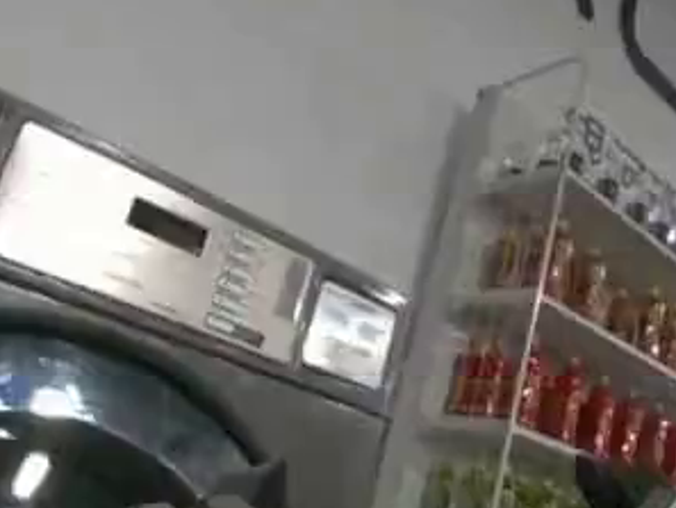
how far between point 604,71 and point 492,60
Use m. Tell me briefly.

My estimate is 0.60 meters.

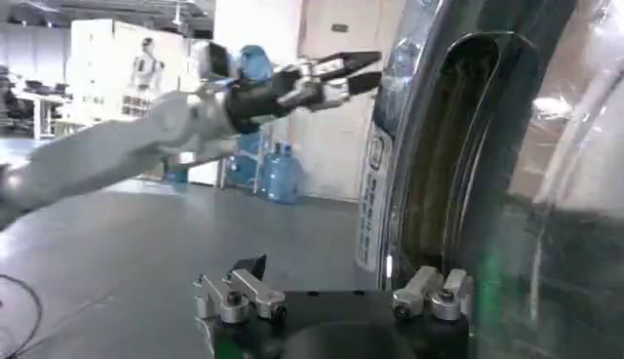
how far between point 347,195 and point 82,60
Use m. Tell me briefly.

My estimate is 3.22 meters.

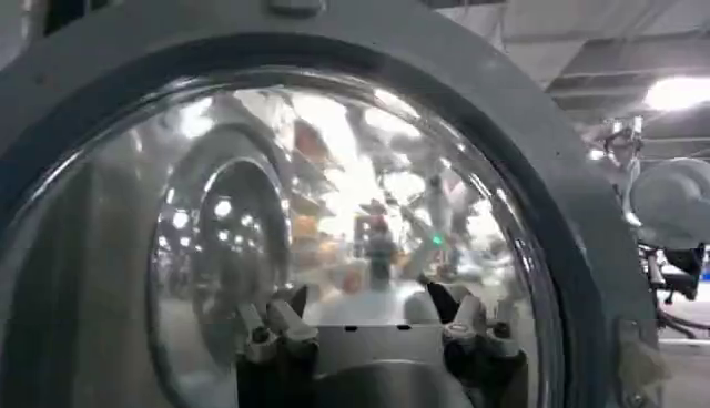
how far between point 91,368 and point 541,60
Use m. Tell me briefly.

My estimate is 6.68 meters.

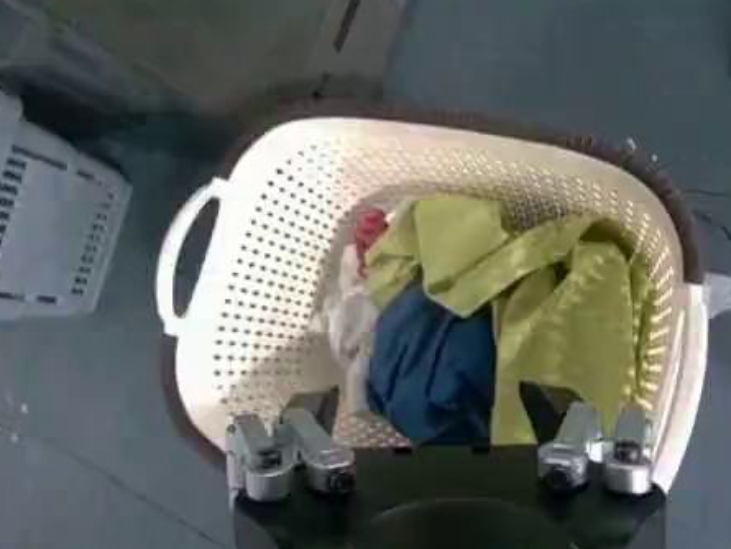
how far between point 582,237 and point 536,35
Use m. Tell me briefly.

My estimate is 0.36 meters.

